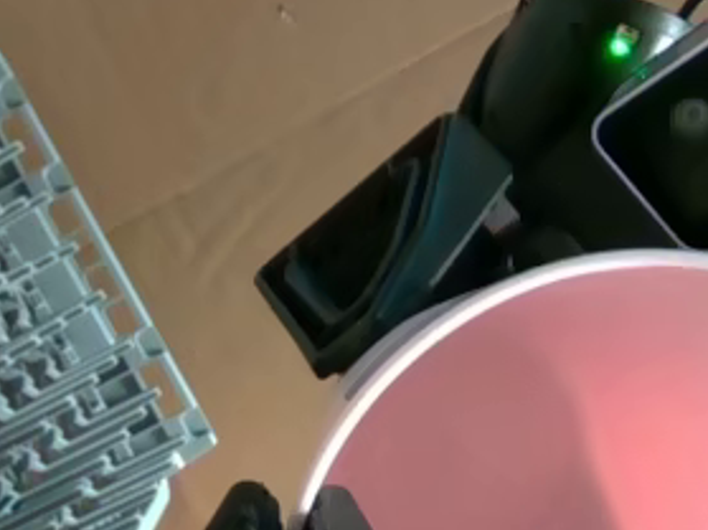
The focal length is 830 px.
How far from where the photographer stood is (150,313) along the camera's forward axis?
36.22 inches

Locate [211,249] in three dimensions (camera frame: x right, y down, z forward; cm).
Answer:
(-16.0, -1.7, 91.1)

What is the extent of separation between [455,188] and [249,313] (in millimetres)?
766

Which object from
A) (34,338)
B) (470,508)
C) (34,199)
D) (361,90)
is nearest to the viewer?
(470,508)

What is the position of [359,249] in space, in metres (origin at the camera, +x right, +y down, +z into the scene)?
(0.001, -0.004, 0.191)

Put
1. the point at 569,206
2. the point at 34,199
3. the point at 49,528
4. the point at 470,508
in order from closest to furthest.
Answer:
1. the point at 470,508
2. the point at 569,206
3. the point at 49,528
4. the point at 34,199

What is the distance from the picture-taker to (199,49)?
0.875m

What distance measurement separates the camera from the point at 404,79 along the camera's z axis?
0.874 meters

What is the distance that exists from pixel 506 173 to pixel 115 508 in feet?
1.833

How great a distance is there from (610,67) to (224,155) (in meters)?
0.685

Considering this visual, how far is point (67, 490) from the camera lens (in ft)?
2.041

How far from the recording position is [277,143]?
88.9cm

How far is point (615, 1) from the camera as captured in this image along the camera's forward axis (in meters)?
0.254

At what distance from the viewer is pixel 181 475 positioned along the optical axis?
3.128 ft

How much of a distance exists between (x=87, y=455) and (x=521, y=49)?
538mm

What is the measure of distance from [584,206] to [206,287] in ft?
2.422

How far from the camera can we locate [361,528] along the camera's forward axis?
0.273 feet

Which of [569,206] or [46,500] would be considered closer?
[569,206]

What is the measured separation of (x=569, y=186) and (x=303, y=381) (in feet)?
2.423

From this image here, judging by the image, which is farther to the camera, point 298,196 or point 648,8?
point 298,196

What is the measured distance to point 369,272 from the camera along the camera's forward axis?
18.7 centimetres

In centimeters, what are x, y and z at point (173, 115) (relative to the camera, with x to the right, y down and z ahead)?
(-19.9, -16.5, 88.7)

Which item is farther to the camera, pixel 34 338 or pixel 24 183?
pixel 24 183
